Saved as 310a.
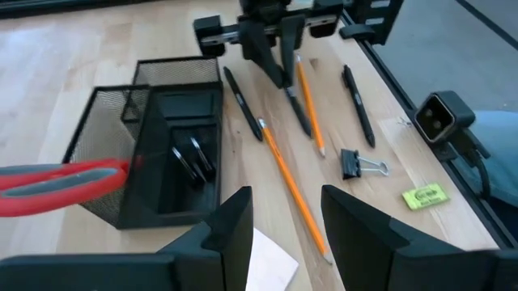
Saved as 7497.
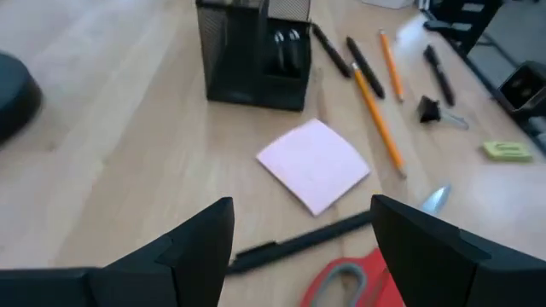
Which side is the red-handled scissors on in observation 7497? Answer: Right.
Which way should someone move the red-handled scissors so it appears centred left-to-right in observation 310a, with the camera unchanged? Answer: Right.
